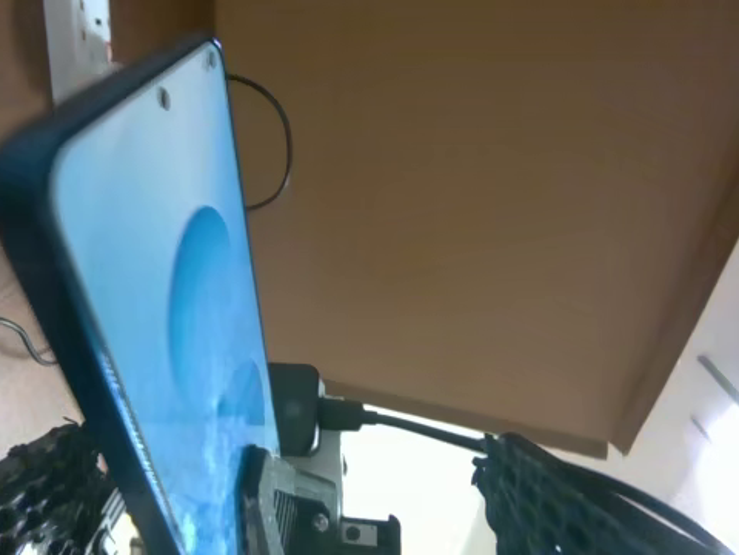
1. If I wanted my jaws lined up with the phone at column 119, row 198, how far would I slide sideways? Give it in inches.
left by 0.9 in
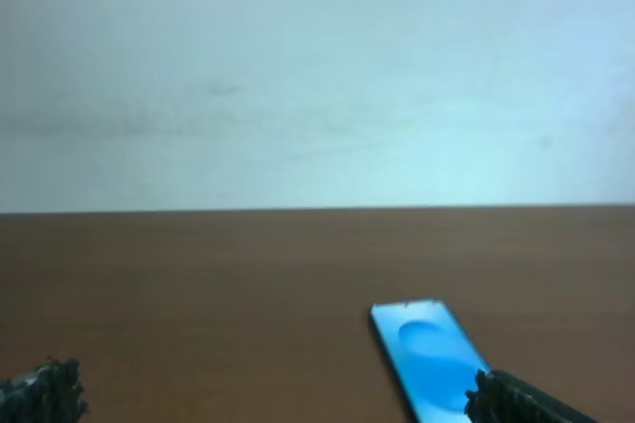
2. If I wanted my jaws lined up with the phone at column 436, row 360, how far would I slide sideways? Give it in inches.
right by 5.0 in
